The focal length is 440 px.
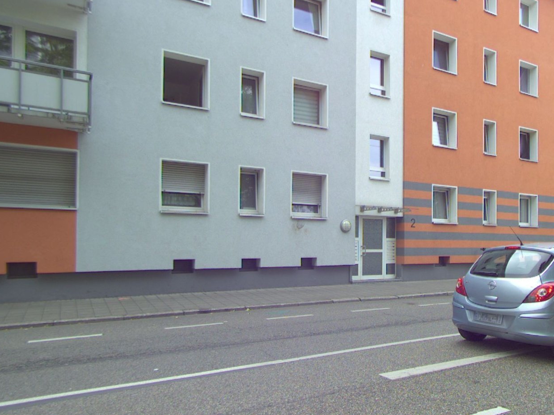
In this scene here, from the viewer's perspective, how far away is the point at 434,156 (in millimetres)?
15915

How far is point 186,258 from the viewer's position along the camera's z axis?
1225 centimetres

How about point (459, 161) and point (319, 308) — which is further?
point (459, 161)

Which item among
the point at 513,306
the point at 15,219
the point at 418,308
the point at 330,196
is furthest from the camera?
the point at 330,196

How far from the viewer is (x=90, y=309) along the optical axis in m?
9.21

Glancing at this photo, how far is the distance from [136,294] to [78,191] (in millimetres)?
2716

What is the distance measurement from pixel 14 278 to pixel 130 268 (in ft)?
7.91

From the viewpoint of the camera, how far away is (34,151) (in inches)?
430

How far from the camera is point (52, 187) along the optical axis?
1101cm

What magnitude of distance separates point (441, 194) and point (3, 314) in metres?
14.3

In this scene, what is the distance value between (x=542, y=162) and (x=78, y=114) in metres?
18.2

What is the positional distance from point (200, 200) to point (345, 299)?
482 cm

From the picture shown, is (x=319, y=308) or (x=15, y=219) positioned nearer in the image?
(x=319, y=308)

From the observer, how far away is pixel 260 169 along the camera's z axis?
13021 mm

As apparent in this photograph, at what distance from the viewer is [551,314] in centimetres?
486

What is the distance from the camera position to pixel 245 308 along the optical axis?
31.8 feet

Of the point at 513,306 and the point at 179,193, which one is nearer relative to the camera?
the point at 513,306

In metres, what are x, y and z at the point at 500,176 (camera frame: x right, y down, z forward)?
(9.26, -1.24, 17.47)

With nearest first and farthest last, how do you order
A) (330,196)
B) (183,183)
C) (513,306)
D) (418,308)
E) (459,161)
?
(513,306), (418,308), (183,183), (330,196), (459,161)

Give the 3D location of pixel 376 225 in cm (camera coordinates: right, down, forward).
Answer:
(355, 61, 1530)

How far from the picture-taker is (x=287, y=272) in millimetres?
13327

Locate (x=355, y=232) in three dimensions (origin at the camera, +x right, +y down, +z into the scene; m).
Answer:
(2.69, 0.83, 14.77)

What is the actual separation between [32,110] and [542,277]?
9.80 m
